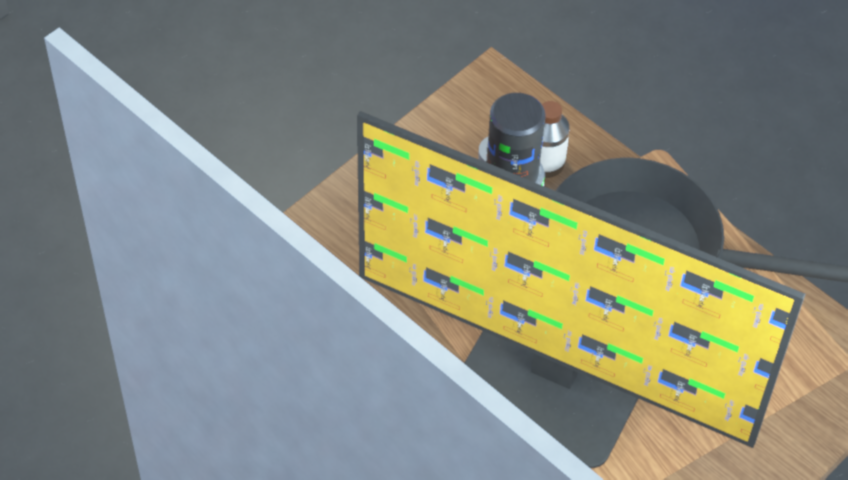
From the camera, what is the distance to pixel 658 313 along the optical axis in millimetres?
2200

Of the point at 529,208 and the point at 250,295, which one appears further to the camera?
the point at 529,208

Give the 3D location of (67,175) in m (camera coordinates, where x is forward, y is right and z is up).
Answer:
(3.398, -0.632, 0.114)

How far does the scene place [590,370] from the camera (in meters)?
2.364

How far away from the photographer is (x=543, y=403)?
243.0 cm

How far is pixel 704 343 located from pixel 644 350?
0.308 ft

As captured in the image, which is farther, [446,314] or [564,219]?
[446,314]

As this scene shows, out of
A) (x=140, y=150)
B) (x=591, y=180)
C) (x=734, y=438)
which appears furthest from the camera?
(x=591, y=180)

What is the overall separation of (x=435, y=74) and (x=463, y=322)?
1.198 metres

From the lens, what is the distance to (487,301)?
7.726 ft

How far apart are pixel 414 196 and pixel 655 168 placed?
19.14 inches

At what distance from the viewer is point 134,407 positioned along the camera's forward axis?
2.593 meters

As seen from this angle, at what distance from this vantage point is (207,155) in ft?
6.262

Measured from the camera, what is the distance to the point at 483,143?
104.49 inches

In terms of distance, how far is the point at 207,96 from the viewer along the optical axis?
3506mm

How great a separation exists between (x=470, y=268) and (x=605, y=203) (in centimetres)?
36.8

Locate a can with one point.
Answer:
[516, 134]

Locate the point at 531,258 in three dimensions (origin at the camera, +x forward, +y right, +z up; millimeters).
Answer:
(2237, 126, -22)
